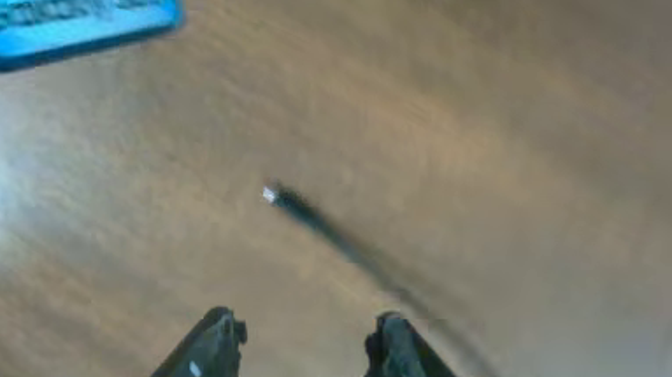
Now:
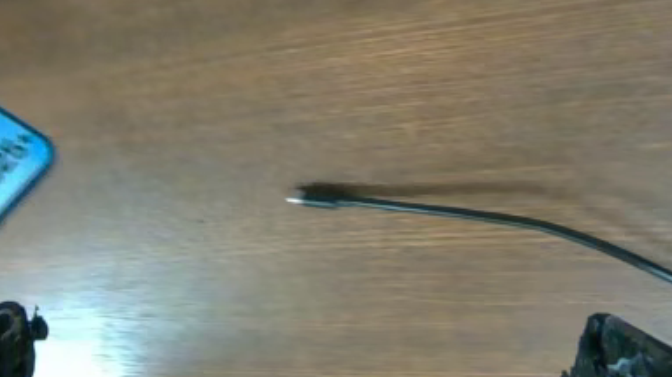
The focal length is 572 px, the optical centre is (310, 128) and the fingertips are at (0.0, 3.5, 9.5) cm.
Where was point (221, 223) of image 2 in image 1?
[187, 171]
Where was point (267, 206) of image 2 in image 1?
[239, 181]
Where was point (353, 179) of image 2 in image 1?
[324, 208]
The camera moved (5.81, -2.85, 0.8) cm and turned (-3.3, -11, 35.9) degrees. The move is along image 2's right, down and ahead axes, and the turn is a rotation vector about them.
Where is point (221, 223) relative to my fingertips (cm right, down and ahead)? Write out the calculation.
Match in image 1: (187, 171)
Lens distortion: small
Without the rotation = (187, 171) rotated by (3.3, 11, -35.9) degrees = (329, 169)
Parallax in x = 329 - 221 = 108 px
Pixels from centre = 329 - 310 = 19 px
Depth = (focal length * move right - pixels from centre * move ahead) / parallax = (572 * 5.81 - 19 * 0.8) / 108 = (3323.32 - 15.2) / 108 = 3308.12 / 108 = 30.6 cm
Right of the camera = (x - centre x) * depth / focal length = (221 - 310) * 30.6 / 572 = -4.8 cm
Down from the camera = (y - centre y) * depth / focal length = (223 - 128) * 30.6 / 572 = 5.1 cm
From the fingertips = (right, down, depth) - fingertips = (-4.8, 5.1, 30.6) - (0.0, 3.5, 9.5) = (-4.8, 1.6, 21.1) cm
Between the fingers? no
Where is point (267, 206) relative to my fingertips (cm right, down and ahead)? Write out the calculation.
Match in image 1: (239, 181)
Lens distortion: small
Without the rotation = (239, 181) rotated by (3.3, 11, -35.9) degrees = (377, 148)
Parallax in x = 377 - 267 = 110 px
Pixels from centre = 377 - 310 = 67 px
Depth = (focal length * move right - pixels from centre * move ahead) / parallax = (572 * 5.81 - 67 * 0.8) / 110 = (3323.32 - 53.6) / 110 = 3269.72 / 110 = 29.7 cm
Right of the camera = (x - centre x) * depth / focal length = (267 - 310) * 29.7 / 572 = -2.2 cm
Down from the camera = (y - centre y) * depth / focal length = (206 - 128) * 29.7 / 572 = 4.0 cm
From the fingertips = (right, down, depth) - fingertips = (-2.2, 4.0, 29.7) - (0.0, 3.5, 9.5) = (-2.2, 0.5, 20.2) cm
Between the fingers? no
